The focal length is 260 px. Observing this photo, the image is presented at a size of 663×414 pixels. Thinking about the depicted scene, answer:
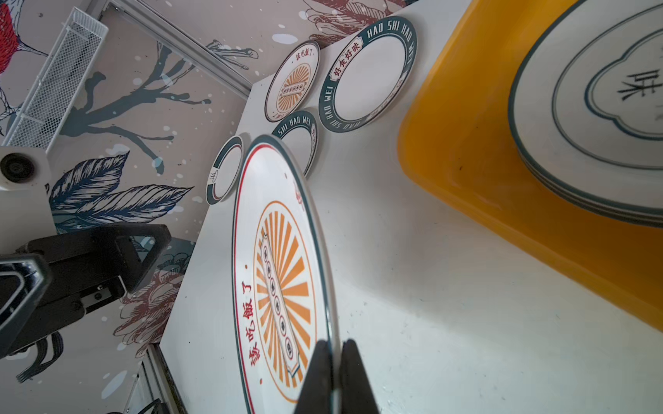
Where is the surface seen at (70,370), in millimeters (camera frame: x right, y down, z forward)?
(-599, 350, 615)

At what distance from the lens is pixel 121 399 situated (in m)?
0.685

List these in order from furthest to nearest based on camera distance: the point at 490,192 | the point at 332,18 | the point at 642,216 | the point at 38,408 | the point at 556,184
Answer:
the point at 38,408, the point at 332,18, the point at 490,192, the point at 556,184, the point at 642,216

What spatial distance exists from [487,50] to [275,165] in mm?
231

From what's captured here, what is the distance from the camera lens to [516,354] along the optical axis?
0.623 feet

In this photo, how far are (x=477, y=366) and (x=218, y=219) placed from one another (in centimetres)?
59.3

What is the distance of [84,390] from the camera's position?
63.5 cm

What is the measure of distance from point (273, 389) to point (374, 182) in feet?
0.772

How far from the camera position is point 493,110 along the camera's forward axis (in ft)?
0.829

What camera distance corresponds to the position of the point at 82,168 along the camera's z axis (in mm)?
598

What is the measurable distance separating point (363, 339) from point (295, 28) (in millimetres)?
556

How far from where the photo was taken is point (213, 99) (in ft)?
2.491

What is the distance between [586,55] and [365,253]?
25.2 centimetres

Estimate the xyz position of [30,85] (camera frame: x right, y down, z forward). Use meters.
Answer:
(-0.606, -0.229, 0.533)

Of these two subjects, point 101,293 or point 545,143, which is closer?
point 545,143

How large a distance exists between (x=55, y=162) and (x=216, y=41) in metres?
0.437

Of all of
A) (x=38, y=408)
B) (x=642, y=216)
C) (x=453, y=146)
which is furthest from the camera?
(x=38, y=408)

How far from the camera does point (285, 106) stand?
563 millimetres

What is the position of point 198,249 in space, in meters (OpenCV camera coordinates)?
(-0.337, 0.102, 0.671)

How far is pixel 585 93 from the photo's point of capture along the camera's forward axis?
18.9 centimetres

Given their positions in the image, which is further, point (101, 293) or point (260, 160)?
point (101, 293)

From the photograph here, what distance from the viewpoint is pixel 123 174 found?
64.6 cm
